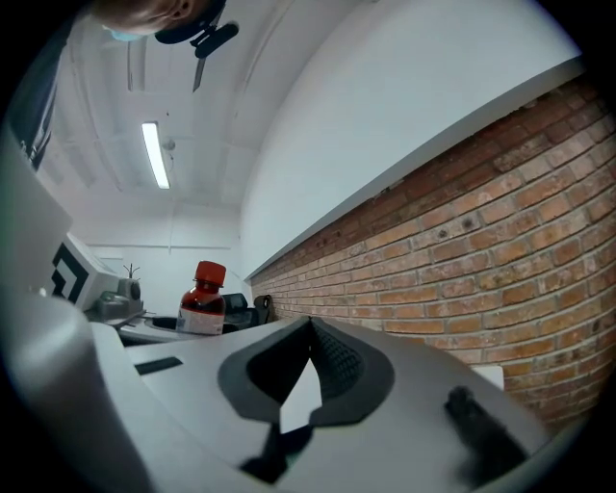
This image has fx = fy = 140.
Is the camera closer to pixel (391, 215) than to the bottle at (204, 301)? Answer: No
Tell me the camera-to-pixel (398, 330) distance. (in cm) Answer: Around 46.7 cm.
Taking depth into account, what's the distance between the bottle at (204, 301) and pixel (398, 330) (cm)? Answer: 63.2 cm
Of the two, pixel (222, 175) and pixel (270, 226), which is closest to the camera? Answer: Pixel (270, 226), it seems.
